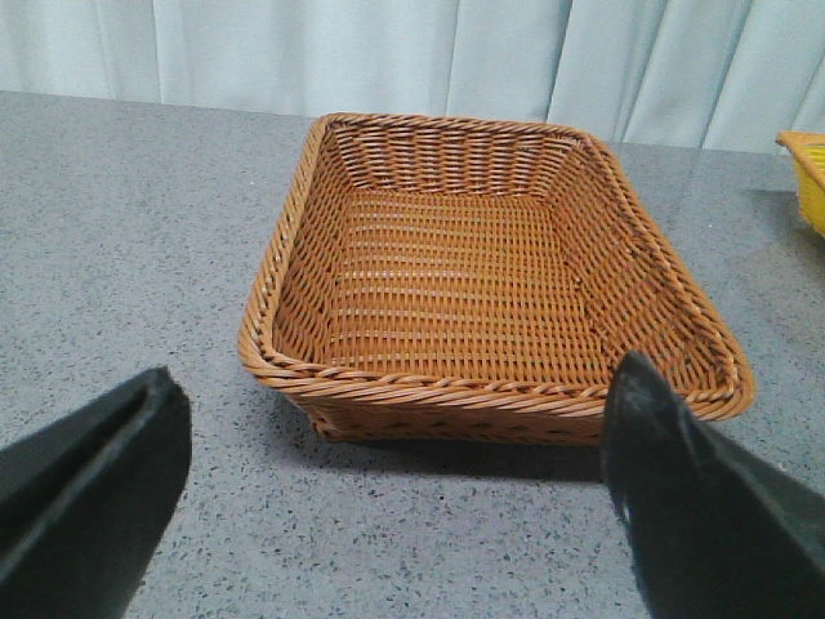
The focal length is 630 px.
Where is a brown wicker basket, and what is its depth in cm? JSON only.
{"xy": [462, 274], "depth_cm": 44.9}
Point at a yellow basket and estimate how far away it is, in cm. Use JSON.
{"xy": [806, 147], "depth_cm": 56.7}
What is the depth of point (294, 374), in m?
0.268
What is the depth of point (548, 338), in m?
0.397
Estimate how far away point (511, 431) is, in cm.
31.4
